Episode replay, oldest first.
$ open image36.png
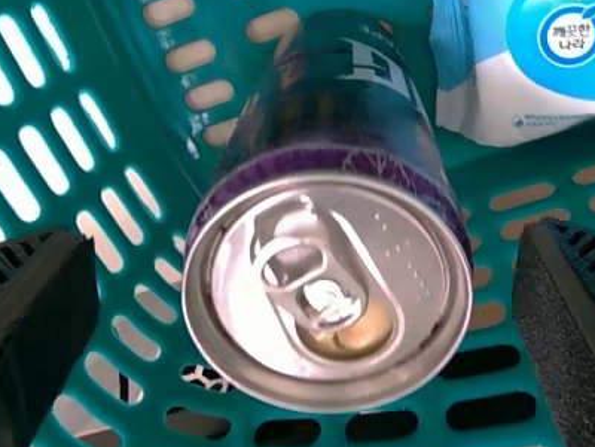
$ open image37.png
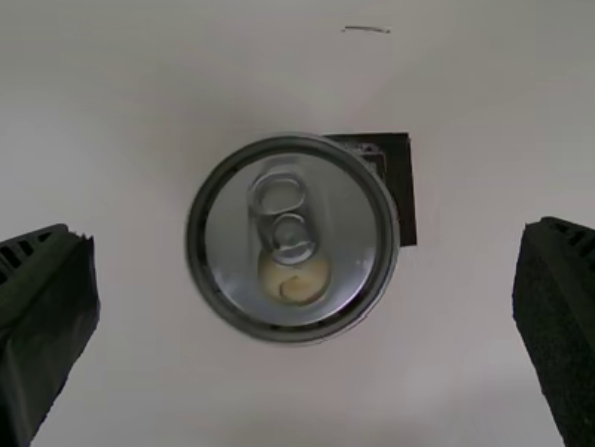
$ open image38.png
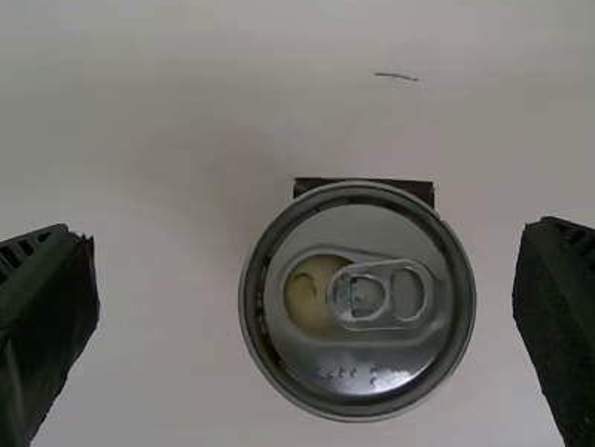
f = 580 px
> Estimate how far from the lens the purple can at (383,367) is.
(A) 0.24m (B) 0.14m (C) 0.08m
B
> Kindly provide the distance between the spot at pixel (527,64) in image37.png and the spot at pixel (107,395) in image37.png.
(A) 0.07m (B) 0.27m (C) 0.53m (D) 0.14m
B
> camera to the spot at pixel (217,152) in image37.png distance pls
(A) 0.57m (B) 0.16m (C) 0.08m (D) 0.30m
D
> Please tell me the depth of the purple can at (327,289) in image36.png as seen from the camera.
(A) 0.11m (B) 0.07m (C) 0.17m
A
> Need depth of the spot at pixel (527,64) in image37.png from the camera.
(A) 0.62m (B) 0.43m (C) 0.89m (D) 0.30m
D
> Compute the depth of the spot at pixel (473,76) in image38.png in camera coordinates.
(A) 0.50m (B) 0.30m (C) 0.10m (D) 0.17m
B
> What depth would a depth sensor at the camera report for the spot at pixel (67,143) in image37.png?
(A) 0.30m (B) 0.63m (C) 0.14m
A
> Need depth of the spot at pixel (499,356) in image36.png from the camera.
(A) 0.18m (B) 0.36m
A
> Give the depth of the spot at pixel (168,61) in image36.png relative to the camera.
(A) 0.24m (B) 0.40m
A
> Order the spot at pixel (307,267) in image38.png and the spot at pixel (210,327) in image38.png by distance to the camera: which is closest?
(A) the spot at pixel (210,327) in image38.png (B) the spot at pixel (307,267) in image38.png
B
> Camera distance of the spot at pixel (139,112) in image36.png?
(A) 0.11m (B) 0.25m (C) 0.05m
B
